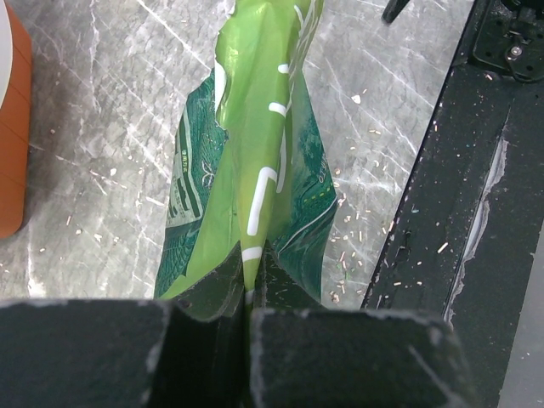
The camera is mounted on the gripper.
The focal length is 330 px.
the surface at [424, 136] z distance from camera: 31.3 cm
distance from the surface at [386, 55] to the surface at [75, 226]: 34.3 cm
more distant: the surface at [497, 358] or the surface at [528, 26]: the surface at [528, 26]
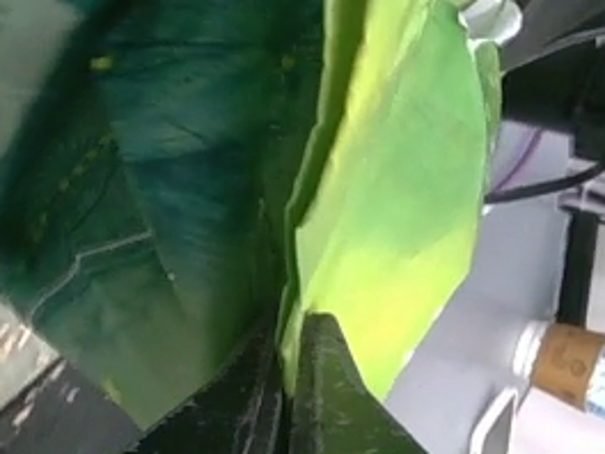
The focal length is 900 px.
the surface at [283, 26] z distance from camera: 13.1 cm
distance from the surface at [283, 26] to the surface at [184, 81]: 1.7 cm
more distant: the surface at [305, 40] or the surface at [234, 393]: the surface at [305, 40]
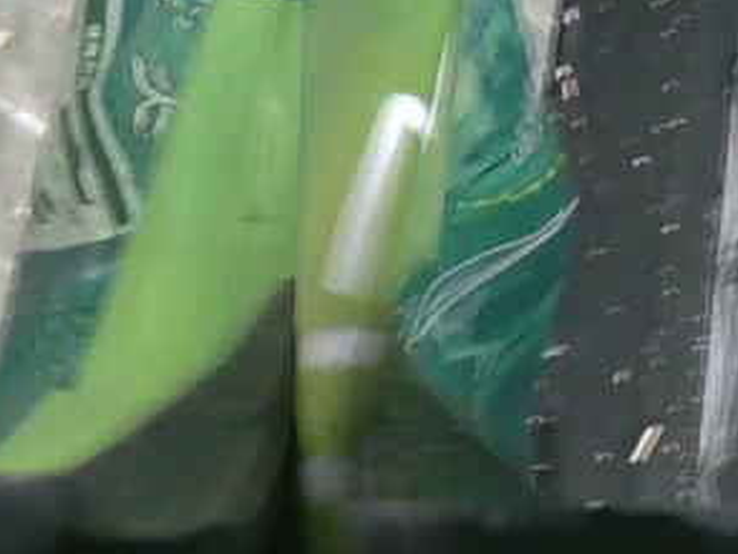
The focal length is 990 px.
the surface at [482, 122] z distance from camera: 16.8 cm
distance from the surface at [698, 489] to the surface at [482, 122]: 17.4 cm
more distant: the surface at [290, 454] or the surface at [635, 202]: the surface at [635, 202]
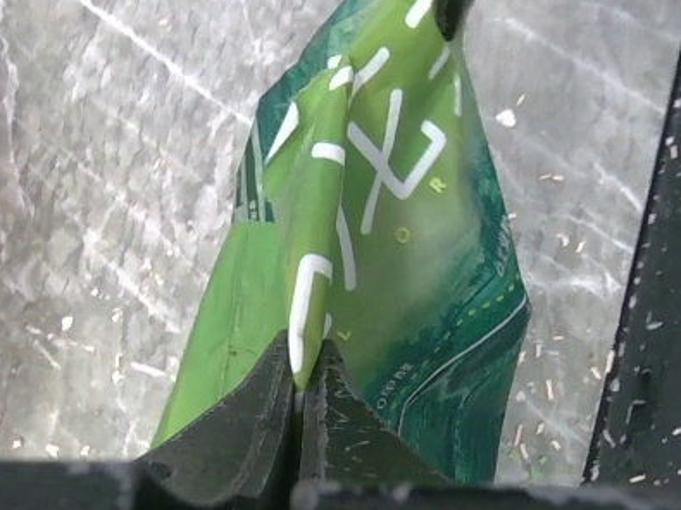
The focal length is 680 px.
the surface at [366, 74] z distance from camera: 14.4 cm
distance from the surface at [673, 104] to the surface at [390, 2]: 23.7 cm
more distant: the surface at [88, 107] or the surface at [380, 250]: the surface at [88, 107]
